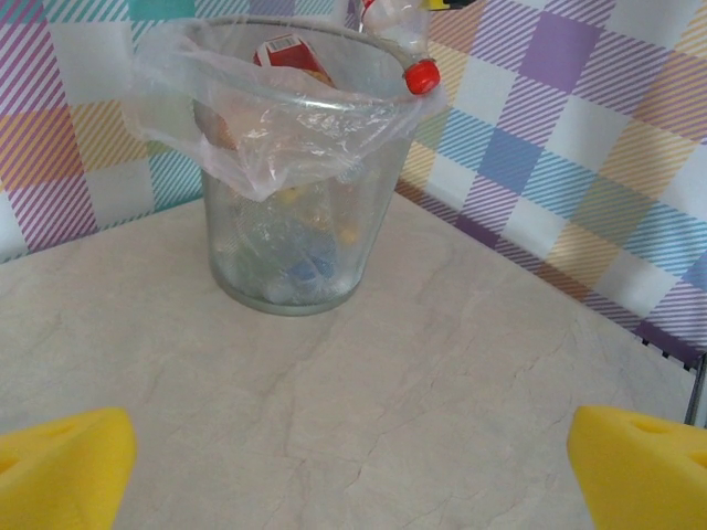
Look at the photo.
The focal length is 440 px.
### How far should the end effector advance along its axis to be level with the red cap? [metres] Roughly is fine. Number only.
0.34

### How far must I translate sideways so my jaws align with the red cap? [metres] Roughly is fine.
0.07 to the right

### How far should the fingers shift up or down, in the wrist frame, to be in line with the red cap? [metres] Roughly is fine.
0.06 up

